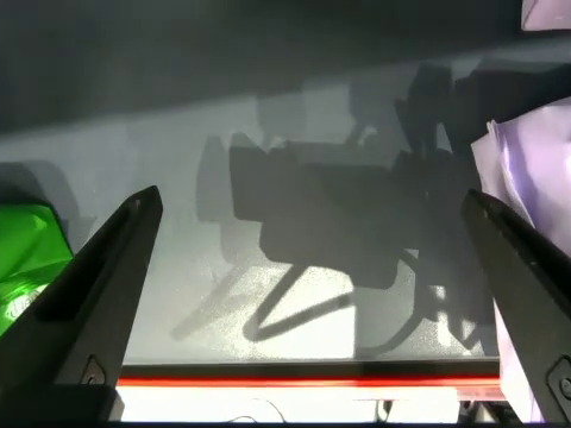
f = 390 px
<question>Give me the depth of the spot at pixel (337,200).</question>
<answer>It's 7.2 in away.</answer>
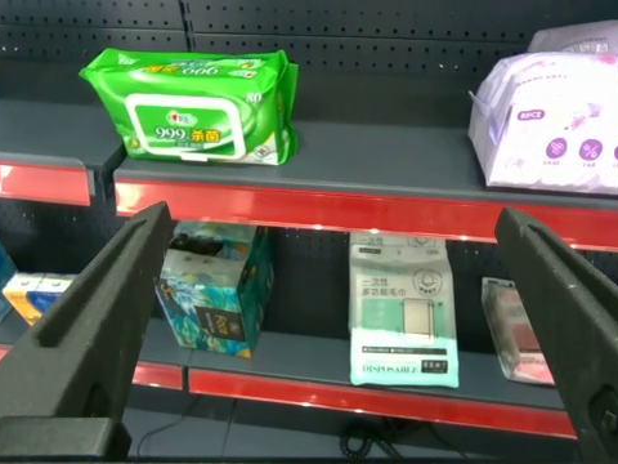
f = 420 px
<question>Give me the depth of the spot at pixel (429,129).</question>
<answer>It's 20.3 in away.</answer>
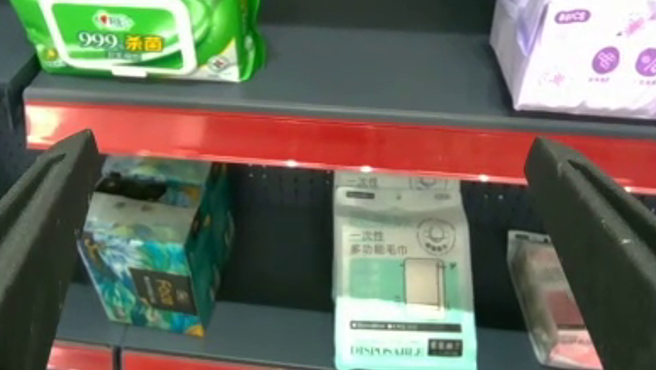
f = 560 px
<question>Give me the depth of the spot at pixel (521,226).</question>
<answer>It's 33.5 in away.</answer>
